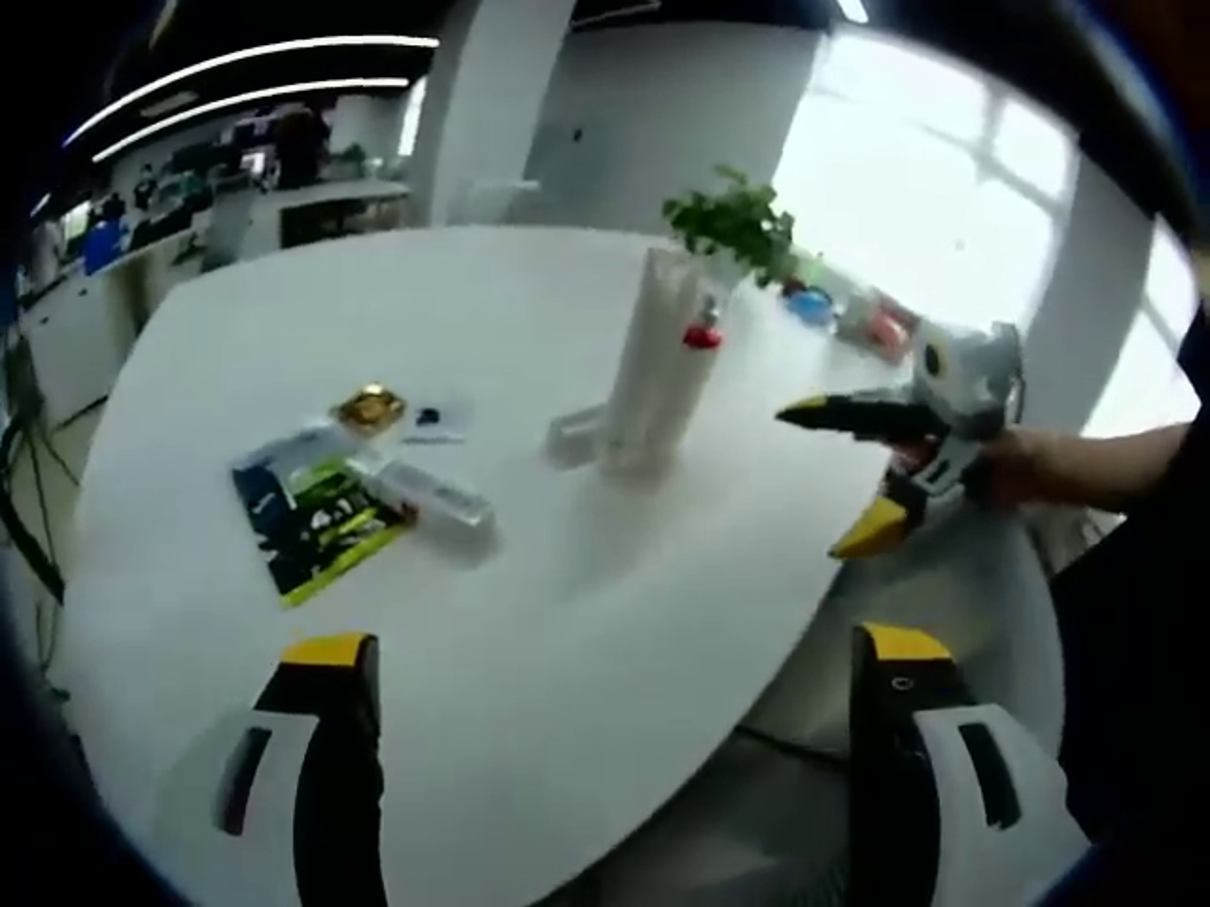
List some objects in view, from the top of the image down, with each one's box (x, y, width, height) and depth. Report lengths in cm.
- green potted plant: [662, 164, 136, 123], 84.3 cm
- blue plastic object: [786, 287, 46, 38], 108.8 cm
- gold wrapped snack: [333, 384, 73, 52], 32.7 cm

